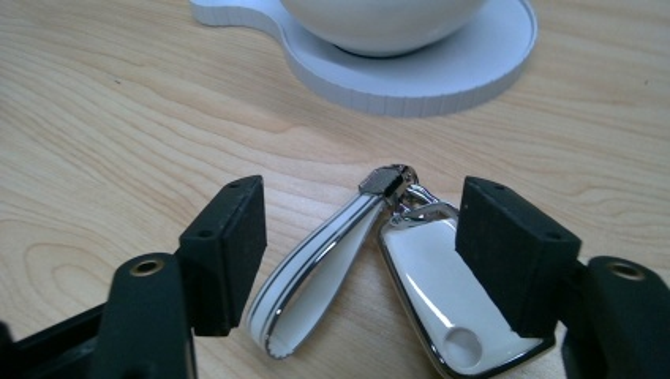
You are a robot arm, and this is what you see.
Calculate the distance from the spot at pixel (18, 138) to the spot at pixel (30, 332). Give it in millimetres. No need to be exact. around 131 mm
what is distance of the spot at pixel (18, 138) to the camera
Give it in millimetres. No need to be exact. around 209 mm
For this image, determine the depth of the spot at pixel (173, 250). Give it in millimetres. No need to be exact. around 160 mm
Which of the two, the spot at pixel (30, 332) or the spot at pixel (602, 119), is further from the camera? the spot at pixel (602, 119)
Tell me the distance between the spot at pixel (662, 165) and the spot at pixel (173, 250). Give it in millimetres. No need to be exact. around 243 mm
